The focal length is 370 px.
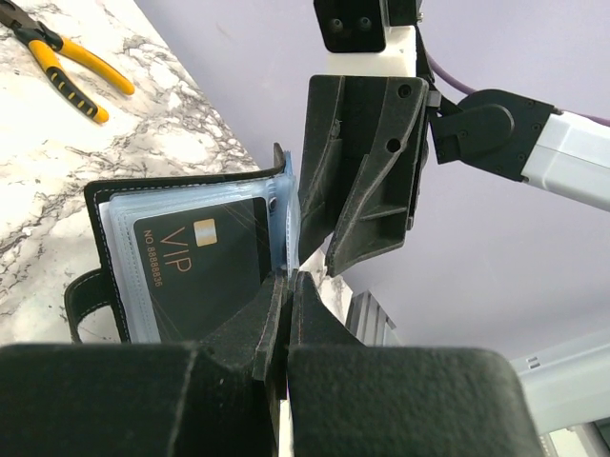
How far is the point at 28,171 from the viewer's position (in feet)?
0.892

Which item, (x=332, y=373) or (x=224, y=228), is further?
(x=224, y=228)

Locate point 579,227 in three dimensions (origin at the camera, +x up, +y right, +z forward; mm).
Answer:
(9, 401, 547)

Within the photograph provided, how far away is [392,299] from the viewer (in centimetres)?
67.7

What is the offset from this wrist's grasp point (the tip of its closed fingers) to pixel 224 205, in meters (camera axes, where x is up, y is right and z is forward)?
(0.031, -0.029, 0.009)

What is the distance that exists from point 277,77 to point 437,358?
0.599 m

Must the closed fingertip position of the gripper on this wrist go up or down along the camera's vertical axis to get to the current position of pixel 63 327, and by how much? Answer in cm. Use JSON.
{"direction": "down", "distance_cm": 4.2}

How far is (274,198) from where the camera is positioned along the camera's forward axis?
0.166m

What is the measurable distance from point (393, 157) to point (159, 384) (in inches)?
7.47

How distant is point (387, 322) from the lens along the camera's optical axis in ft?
2.247

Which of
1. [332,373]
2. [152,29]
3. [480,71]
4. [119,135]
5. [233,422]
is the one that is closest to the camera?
[332,373]

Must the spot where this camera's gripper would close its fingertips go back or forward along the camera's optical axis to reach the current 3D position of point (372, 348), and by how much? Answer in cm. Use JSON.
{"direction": "back", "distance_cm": 11.6}

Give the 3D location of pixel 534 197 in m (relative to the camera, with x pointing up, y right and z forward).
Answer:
(0.053, 0.334, 0.547)

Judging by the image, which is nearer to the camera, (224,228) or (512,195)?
(224,228)

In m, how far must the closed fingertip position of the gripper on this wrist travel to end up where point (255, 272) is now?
0.030

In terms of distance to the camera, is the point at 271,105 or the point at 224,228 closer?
the point at 224,228

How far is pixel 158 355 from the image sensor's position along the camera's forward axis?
1.29 inches

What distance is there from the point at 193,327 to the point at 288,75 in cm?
49.1

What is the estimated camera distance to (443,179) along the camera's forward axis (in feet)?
1.873

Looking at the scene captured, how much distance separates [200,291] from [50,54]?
30.9cm

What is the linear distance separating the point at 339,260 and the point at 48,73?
0.326 meters

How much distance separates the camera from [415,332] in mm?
692

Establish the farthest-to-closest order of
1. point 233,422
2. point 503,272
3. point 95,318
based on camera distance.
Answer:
point 503,272, point 95,318, point 233,422

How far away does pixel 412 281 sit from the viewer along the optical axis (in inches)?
25.72

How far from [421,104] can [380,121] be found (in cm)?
2.6

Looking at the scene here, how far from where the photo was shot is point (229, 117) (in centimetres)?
60.0

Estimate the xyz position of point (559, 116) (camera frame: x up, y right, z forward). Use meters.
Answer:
(0.082, 0.177, 0.260)
